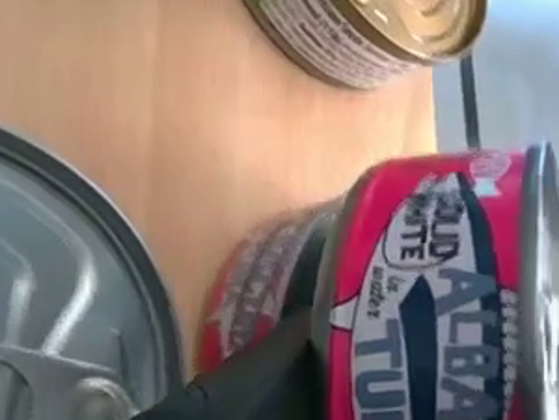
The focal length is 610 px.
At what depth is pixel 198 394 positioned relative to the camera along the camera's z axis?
0.241 feet

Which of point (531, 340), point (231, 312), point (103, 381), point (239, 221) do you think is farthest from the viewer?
point (239, 221)

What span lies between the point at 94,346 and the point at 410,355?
0.174 ft

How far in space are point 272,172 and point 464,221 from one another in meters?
0.094

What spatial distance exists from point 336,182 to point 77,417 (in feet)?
0.353

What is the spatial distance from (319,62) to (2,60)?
82mm

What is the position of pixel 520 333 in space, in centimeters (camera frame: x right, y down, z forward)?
(3.2, 1.6, 7.6)

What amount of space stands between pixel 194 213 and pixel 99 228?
4.9 cm

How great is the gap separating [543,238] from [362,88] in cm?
12.6

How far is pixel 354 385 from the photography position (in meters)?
0.084

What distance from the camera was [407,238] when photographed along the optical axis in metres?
0.088

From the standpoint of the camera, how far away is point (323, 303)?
91mm

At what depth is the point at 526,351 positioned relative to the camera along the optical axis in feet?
0.247

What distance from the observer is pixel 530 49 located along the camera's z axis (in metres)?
2.126

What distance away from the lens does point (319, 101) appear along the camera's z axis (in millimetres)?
192

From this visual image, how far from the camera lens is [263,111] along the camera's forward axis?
17.8cm

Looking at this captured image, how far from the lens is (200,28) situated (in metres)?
0.171

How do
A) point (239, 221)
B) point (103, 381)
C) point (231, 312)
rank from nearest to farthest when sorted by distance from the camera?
point (103, 381) → point (231, 312) → point (239, 221)

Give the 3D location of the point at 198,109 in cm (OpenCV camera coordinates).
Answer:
(-2.0, -2.6, 16.5)

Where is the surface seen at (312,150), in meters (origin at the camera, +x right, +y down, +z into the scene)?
(0.010, -0.018, 0.185)

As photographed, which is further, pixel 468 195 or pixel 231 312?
pixel 231 312

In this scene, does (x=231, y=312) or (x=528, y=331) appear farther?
(x=231, y=312)

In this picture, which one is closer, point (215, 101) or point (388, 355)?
point (388, 355)
